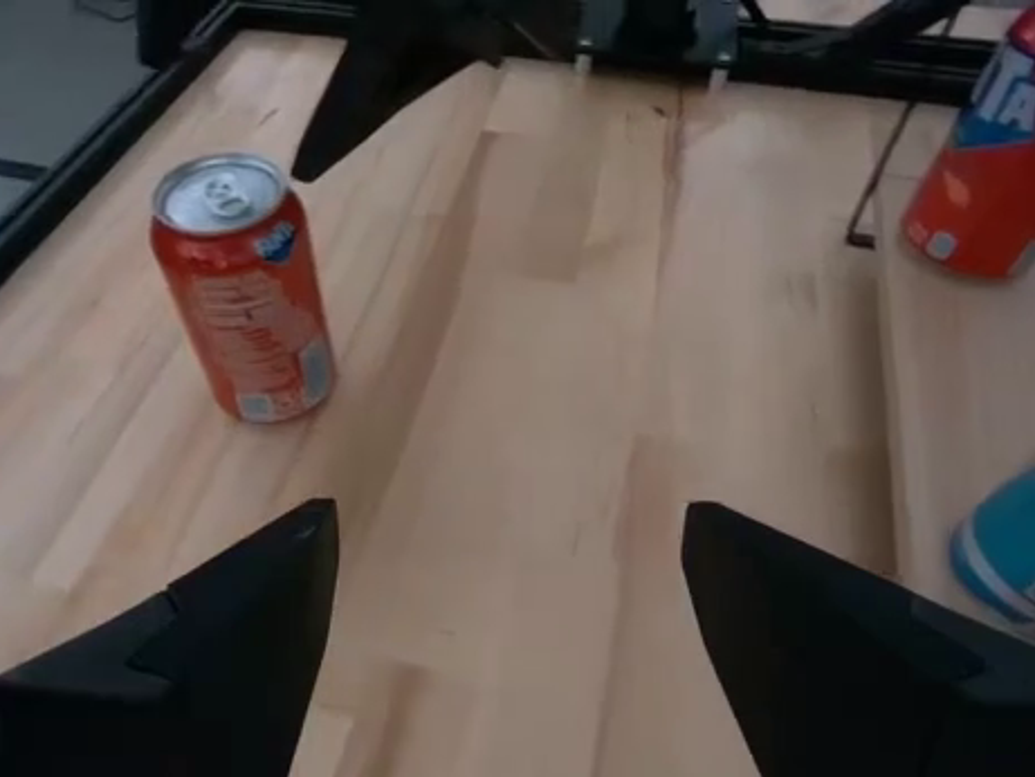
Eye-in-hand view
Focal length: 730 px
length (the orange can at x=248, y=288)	5 inches.
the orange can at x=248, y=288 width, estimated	2 inches.
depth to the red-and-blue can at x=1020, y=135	12 inches.
